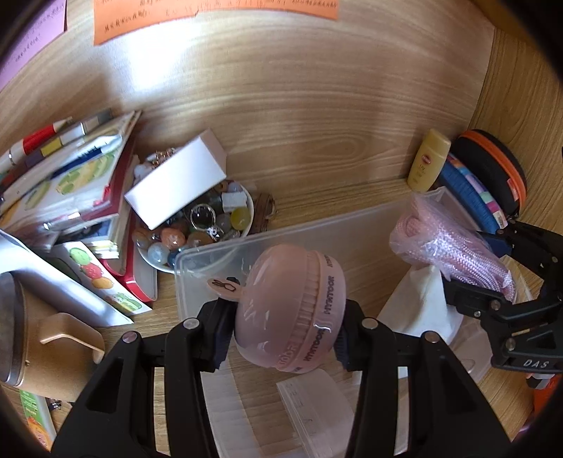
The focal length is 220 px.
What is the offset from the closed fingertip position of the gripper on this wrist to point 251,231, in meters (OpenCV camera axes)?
(-0.027, -0.032, 0.057)

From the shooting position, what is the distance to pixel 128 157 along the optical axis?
12.7 cm

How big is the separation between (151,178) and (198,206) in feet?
0.141

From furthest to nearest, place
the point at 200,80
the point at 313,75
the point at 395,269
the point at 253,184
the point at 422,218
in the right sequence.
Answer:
the point at 253,184 > the point at 395,269 > the point at 313,75 > the point at 200,80 > the point at 422,218

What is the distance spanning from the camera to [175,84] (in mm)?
134

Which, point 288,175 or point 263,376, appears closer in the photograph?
point 263,376

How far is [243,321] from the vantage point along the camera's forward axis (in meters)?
0.077

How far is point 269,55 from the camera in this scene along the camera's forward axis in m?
0.141

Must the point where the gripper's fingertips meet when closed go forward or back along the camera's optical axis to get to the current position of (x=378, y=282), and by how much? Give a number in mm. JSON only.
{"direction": "forward", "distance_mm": 67}

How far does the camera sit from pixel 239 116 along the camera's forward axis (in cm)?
17.7

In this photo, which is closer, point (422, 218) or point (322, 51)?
point (422, 218)

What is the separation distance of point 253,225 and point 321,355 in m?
0.137

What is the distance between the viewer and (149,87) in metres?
0.126

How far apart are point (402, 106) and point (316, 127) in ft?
0.410

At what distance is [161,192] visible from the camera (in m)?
0.128

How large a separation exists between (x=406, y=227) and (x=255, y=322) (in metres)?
0.099

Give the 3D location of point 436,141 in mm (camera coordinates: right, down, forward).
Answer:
(211, -118, 222)

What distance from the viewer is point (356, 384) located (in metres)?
0.135

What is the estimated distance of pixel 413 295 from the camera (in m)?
0.100

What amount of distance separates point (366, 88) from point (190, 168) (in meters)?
0.199

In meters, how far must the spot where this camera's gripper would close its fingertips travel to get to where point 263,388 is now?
0.092

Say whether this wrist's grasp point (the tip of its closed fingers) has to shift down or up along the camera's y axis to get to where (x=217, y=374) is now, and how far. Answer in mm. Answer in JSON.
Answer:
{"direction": "down", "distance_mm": 83}

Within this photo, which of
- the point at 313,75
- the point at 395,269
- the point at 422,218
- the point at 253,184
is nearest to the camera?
the point at 422,218

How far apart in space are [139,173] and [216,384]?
0.582 feet

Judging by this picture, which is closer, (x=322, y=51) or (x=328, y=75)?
(x=322, y=51)

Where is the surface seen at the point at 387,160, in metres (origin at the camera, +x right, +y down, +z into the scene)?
(0.154, -0.098, 0.279)

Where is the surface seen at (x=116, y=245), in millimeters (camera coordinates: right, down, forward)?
(-105, 11, 108)
